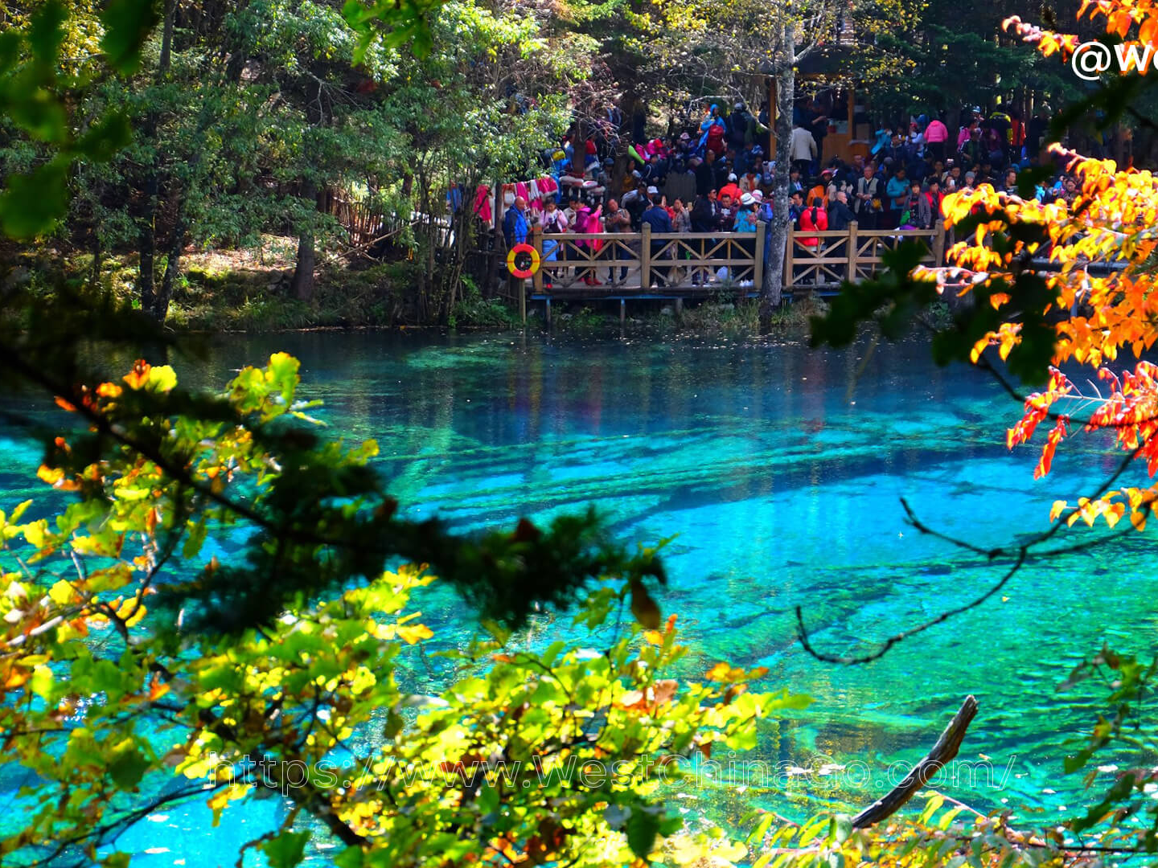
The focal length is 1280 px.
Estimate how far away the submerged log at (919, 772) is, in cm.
271.9
